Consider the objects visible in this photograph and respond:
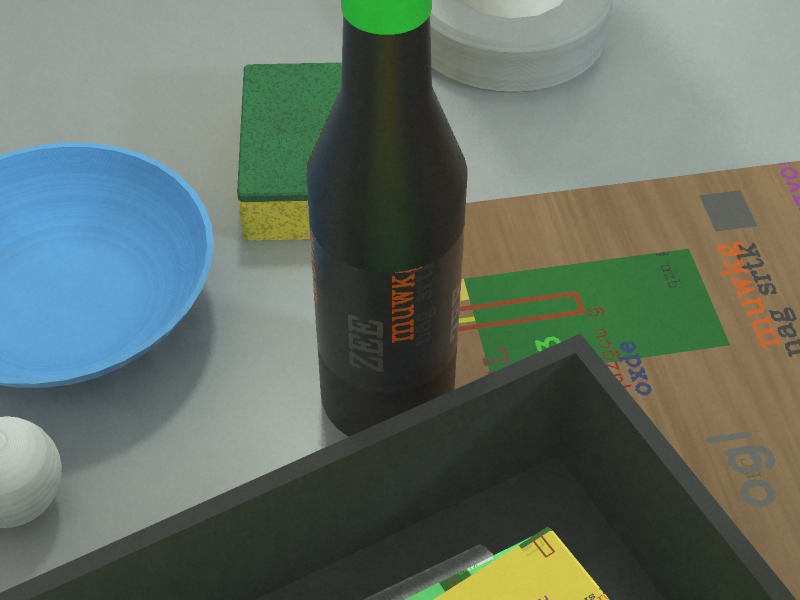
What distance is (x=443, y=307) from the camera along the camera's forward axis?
53.7 cm

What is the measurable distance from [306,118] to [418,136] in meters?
0.22

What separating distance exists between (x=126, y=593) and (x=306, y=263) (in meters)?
0.22

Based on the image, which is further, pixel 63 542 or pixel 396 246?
pixel 63 542

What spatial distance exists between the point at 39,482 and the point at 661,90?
1.306ft

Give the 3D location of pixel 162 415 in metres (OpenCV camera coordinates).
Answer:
(-0.105, 0.051, 0.606)

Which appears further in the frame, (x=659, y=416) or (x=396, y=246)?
(x=659, y=416)

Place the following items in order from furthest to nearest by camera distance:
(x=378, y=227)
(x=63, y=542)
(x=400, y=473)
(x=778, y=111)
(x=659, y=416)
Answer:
(x=778, y=111) → (x=659, y=416) → (x=63, y=542) → (x=400, y=473) → (x=378, y=227)

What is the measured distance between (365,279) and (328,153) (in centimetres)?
5.2

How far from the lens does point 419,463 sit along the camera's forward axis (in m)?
0.53

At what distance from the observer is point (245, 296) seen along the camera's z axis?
2.135 ft

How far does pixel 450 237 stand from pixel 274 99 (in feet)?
0.70

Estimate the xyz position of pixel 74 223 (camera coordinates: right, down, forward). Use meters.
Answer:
(-0.160, -0.038, 0.670)

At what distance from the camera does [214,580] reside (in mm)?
516

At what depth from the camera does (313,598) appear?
54.3 cm

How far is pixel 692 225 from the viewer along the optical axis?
68.0 cm

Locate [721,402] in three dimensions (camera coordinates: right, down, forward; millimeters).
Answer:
(144, 46, 610)

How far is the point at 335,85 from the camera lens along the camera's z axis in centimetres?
69.7

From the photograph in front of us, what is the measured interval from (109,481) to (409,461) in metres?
0.14

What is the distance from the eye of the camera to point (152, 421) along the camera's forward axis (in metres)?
0.60

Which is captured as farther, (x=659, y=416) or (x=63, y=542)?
(x=659, y=416)

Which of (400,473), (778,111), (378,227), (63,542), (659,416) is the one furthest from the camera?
(778,111)

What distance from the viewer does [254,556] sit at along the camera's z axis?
20.42 inches
